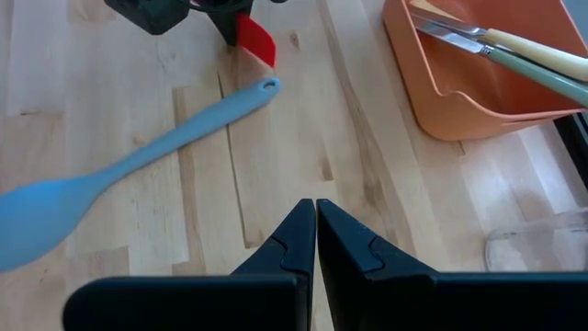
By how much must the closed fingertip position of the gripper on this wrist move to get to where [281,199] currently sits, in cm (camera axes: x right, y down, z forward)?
(-2.0, 1.1, 15.1)

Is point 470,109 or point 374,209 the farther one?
point 374,209

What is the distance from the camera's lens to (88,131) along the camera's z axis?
0.827ft

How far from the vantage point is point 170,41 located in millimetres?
292

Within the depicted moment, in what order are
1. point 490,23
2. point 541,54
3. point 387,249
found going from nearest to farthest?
point 387,249
point 541,54
point 490,23

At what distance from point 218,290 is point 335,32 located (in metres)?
0.34

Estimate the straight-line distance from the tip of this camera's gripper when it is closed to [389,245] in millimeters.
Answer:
38

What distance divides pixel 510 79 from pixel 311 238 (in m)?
0.35

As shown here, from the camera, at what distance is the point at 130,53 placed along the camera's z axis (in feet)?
0.92

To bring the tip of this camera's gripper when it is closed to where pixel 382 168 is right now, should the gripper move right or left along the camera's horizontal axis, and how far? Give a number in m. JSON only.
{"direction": "right", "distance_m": 0.075}

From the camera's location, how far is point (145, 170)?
249 millimetres

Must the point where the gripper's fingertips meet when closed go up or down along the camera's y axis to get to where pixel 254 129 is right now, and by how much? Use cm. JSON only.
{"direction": "up", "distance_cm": 5.2}

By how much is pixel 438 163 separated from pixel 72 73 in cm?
35.2

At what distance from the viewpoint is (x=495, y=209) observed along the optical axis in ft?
0.95

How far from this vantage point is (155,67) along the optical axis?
0.28m

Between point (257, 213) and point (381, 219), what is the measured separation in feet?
0.36

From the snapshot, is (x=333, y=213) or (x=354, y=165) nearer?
(x=333, y=213)

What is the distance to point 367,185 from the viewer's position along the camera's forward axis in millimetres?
277

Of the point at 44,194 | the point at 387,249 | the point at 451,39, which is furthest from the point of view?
the point at 451,39

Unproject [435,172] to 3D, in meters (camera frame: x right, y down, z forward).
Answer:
(0.139, 0.007, 0.292)

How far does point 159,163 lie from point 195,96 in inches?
2.77

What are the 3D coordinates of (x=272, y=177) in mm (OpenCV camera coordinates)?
(-18, 11, 265)

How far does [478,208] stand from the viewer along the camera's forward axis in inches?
11.31

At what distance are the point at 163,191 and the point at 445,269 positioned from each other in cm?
25.1

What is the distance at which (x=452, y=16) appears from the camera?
0.35 meters

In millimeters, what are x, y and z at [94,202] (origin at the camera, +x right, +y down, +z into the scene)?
(-157, 30, 235)

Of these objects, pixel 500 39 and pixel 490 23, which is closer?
pixel 500 39
